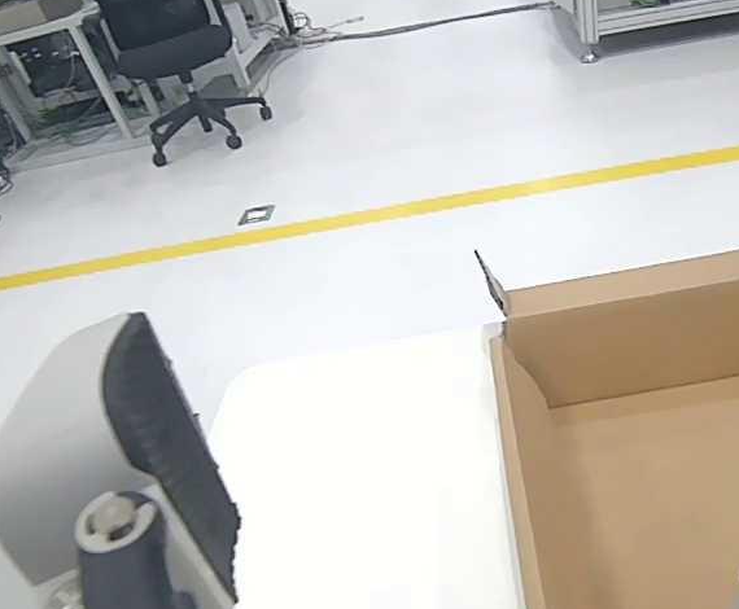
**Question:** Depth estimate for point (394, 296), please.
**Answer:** Approximately 180.4 cm.

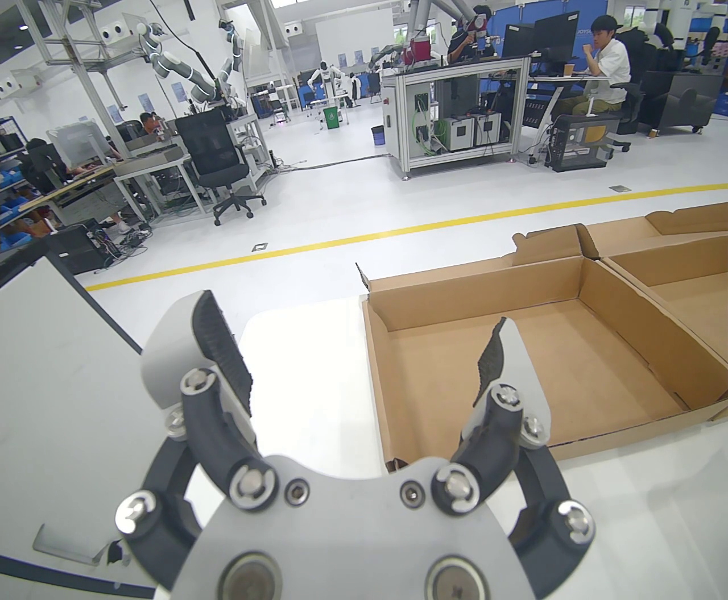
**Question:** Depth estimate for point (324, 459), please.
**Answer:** Approximately 29.2 cm.

